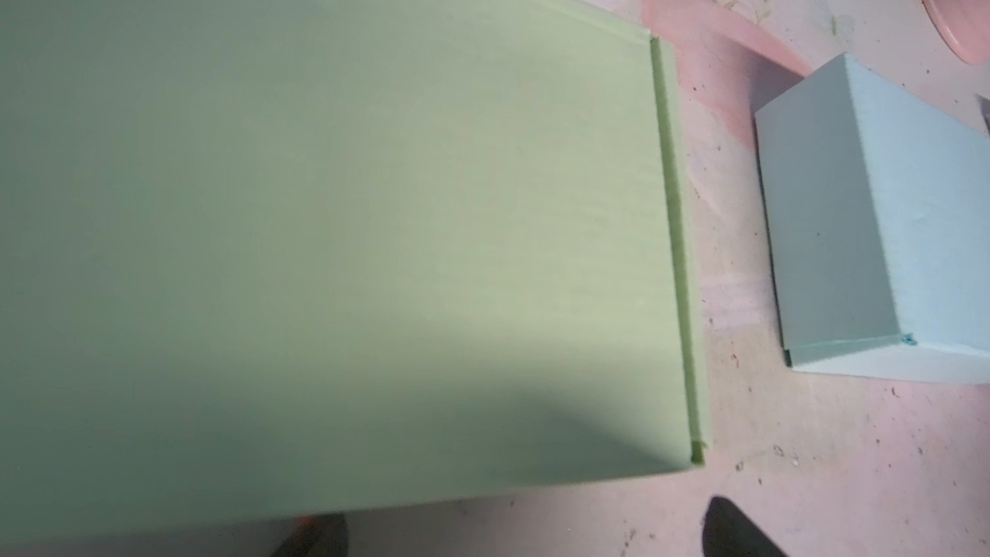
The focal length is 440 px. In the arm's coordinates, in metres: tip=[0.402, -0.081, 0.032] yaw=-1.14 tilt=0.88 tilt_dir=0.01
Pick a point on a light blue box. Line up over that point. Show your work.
Light blue box: pixel (924, 288)
Where the gripper would land: (476, 503)
Gap right in the image ≈ 0.144 m
Gap up in the image ≈ 0.057 m
Image right, in the arm's axes = (cos(yaw), sin(yaw)) = (cos(-1.14), sin(-1.14)) = (0.418, -0.909)
Image up, in the arm's axes = (-sin(yaw), cos(yaw)) = (0.909, 0.418)
Move = gap right * image right + gap up * image up = 0.144 * (0.418, -0.909) + 0.057 * (0.909, 0.418) = (0.112, -0.107) m
Goal = tip + move = (0.402, -0.081) + (0.112, -0.107) = (0.514, -0.188) m
Distance to move = sqrt(0.112^2 + (-0.107)^2) = 0.155 m
Already lined up (within 0.02 m)? 0.155 >= 0.02, so no
